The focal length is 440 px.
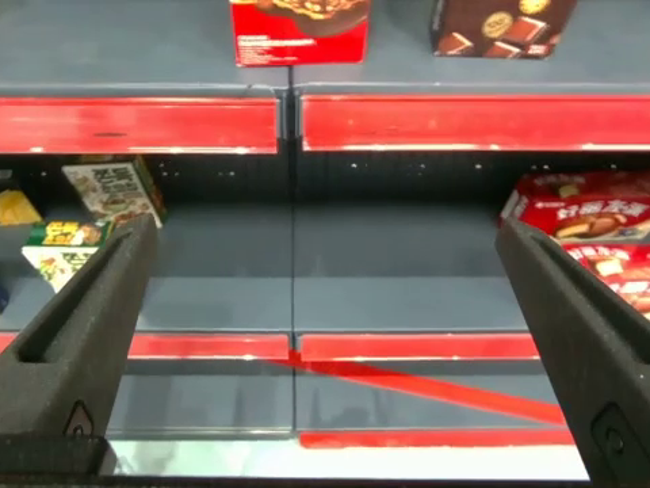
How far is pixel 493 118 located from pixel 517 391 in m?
0.772

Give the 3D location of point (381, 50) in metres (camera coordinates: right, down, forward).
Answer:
(0.046, -0.160, 0.365)

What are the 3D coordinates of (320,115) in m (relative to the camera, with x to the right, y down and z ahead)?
(-0.004, -0.100, 0.344)

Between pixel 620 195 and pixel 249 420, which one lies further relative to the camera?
pixel 249 420

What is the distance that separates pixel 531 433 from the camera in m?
0.922

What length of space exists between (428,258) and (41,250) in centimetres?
54.3

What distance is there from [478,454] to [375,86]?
87.2 centimetres

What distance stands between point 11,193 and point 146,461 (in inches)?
23.71

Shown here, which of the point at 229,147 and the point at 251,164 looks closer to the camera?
the point at 229,147

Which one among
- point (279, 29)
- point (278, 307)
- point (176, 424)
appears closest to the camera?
point (279, 29)

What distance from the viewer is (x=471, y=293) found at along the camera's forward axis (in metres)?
0.663

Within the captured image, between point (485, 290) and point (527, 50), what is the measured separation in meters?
0.388

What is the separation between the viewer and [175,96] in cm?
32.9

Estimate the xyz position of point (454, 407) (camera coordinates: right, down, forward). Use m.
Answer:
(0.267, 0.338, 0.927)

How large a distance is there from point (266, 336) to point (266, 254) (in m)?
0.140

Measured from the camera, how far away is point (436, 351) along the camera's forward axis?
2.128ft

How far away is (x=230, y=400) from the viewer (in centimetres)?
92.0

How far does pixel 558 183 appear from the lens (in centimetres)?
69.1

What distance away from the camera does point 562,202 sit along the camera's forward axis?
2.231 feet

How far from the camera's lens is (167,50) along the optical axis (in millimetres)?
345

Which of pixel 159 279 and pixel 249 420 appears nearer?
pixel 159 279

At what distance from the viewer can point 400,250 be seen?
0.700m

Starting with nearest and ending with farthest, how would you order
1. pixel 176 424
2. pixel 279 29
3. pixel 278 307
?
pixel 279 29 → pixel 278 307 → pixel 176 424
